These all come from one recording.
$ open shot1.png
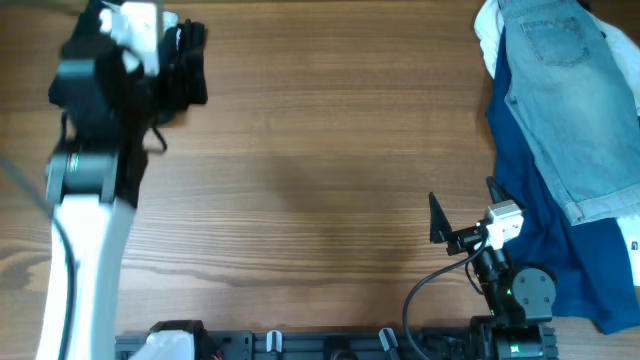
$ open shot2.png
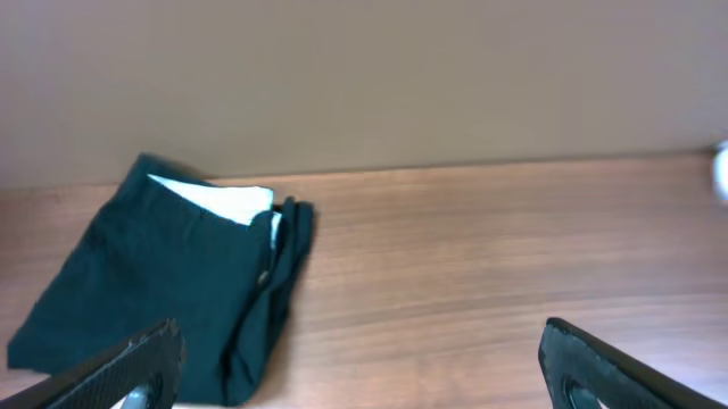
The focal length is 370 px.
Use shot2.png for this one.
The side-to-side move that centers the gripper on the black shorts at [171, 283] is 223 millimetres left.
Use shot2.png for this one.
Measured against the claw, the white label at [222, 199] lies left.
